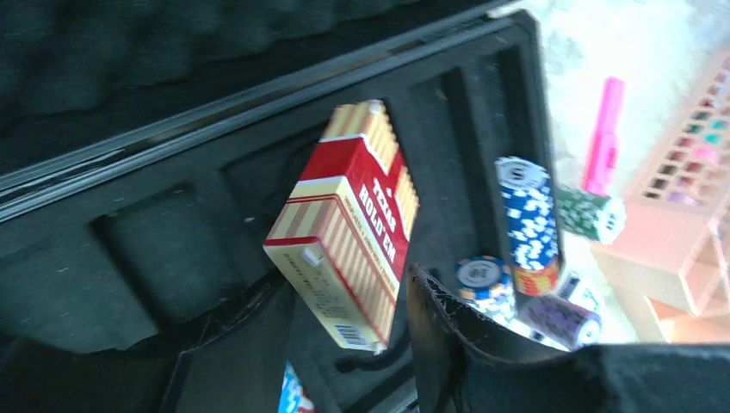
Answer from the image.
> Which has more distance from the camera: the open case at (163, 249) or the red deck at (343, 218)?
the open case
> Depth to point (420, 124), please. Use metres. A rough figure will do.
~0.23 metres
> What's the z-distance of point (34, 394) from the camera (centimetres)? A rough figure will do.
~3 centimetres
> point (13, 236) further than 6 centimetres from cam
yep
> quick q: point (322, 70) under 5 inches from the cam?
nope
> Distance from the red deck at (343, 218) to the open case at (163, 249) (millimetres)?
~101 millimetres
